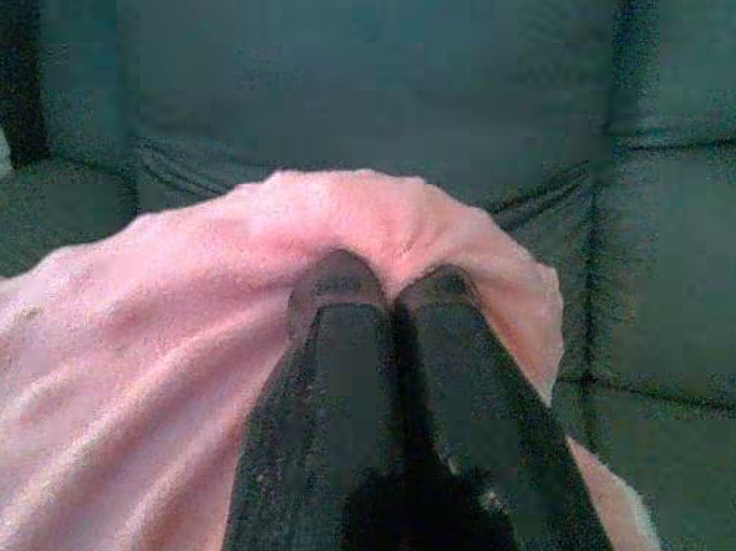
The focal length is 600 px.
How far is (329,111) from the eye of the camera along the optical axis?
54.2 centimetres

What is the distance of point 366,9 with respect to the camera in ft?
1.657

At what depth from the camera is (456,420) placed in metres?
0.063

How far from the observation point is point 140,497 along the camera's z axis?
0.092m

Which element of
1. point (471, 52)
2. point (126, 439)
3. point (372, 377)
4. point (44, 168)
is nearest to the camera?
point (372, 377)

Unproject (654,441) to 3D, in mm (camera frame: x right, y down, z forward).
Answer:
(251, 146, 554)

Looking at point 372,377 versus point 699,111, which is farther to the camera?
point 699,111

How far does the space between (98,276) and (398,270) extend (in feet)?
0.204

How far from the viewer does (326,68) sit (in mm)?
527

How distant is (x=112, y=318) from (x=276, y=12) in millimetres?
480

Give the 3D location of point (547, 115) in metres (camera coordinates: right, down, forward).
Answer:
(0.162, -0.145, 0.550)

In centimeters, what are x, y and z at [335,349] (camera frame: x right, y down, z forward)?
(-0.4, 0.9, 7.0)

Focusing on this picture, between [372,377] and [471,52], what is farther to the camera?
[471,52]

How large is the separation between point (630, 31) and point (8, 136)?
2.336ft

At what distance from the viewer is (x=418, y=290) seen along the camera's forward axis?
90mm

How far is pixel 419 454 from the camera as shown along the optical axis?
66 millimetres

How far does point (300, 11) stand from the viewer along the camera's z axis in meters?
0.516

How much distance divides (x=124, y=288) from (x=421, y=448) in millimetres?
71

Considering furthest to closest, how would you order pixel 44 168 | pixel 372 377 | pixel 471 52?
pixel 44 168, pixel 471 52, pixel 372 377

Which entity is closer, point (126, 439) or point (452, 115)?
point (126, 439)

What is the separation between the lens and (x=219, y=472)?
0.095 metres

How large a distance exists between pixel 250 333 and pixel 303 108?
0.472 metres

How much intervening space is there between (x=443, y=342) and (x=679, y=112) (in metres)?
0.570
